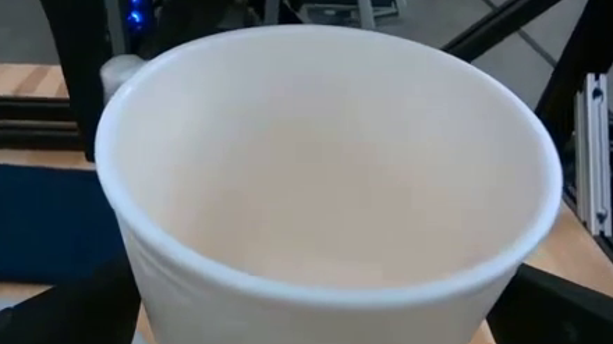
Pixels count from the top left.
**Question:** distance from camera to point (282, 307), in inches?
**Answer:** 2.5 in

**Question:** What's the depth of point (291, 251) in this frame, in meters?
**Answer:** 0.150 m

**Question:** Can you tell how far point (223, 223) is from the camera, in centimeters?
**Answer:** 13.6 cm

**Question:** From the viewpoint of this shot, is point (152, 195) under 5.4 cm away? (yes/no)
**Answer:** no

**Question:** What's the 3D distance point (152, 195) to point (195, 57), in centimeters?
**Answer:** 3.5 cm

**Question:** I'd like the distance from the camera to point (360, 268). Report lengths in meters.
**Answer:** 0.148 m

